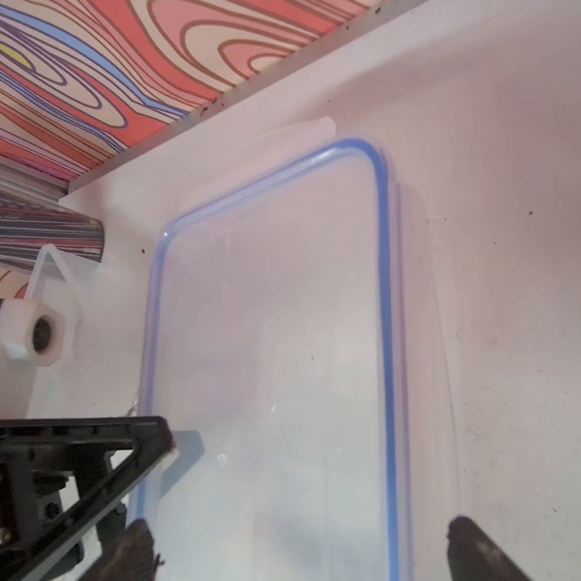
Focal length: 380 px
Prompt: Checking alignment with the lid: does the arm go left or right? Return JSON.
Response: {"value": "left"}

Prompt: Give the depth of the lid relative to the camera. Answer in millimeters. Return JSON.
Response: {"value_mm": 249}

